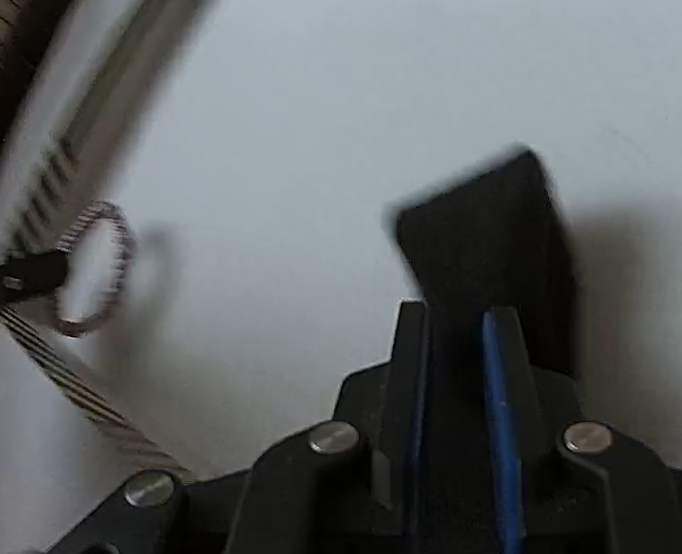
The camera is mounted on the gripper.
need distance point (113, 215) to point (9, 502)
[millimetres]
Around 180 millimetres.

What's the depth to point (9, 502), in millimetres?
Around 285 millimetres.

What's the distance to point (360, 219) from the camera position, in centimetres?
Estimated at 21 centimetres.

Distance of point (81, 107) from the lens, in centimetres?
Depth: 30 centimetres.

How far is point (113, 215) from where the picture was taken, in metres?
About 0.28 metres.

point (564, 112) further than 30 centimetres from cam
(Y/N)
N

